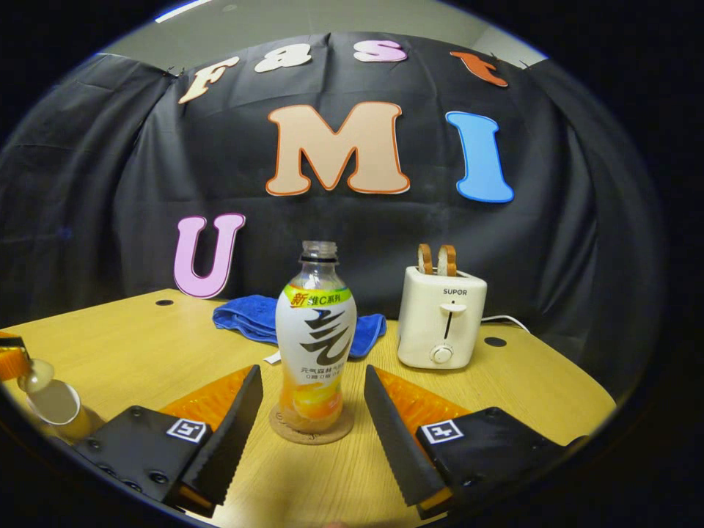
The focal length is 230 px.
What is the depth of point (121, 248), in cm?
71.1
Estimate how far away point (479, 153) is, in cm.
42.4
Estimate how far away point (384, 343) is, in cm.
44.9
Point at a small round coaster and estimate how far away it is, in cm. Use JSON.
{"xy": [310, 438], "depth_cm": 18.5}
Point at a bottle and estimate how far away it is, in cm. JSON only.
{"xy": [317, 314], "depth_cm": 14.9}
